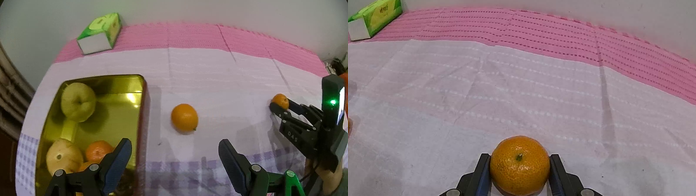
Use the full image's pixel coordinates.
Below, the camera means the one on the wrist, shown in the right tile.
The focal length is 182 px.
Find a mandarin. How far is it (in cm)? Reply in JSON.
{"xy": [519, 167], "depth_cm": 9.8}
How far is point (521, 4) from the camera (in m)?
0.310
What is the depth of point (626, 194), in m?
0.110
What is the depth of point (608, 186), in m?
0.116
